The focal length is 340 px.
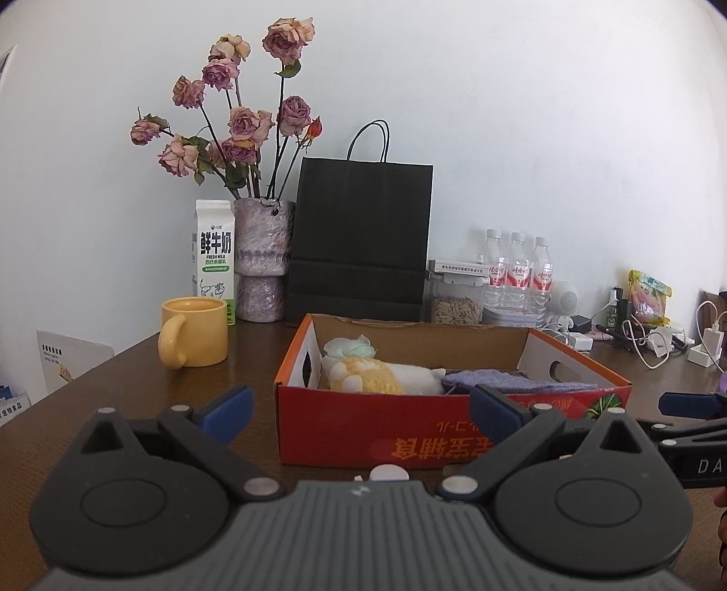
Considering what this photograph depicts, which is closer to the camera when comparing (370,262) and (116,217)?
(370,262)

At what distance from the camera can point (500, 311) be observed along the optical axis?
64.4 cm

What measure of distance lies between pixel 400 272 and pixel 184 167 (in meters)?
0.438

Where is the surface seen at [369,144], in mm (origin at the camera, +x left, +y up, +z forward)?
(-18, 348, 685)

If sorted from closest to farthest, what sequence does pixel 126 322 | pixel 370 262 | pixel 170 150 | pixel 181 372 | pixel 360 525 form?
pixel 360 525
pixel 181 372
pixel 170 150
pixel 370 262
pixel 126 322

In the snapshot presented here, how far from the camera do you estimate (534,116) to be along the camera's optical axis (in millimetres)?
670

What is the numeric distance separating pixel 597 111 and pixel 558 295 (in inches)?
21.82

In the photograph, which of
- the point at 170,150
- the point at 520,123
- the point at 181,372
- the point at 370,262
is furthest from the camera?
the point at 520,123

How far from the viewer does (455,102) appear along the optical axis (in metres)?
0.670

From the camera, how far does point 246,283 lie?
0.642 m

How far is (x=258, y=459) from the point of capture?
9.63 inches

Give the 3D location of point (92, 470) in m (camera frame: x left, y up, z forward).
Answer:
(0.059, -0.037, 0.050)

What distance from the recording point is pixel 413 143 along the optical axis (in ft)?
2.265

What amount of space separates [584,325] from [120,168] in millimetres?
1268

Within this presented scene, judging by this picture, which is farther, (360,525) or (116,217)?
(116,217)

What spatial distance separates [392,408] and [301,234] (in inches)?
18.20

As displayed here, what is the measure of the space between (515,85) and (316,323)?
2.469ft

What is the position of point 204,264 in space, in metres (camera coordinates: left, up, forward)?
(0.281, 0.070, 0.561)

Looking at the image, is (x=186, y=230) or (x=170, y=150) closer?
(x=170, y=150)

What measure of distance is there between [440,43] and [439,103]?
0.182m

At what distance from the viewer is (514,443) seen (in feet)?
0.239

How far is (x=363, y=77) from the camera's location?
2.169 ft

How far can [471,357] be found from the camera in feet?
1.533
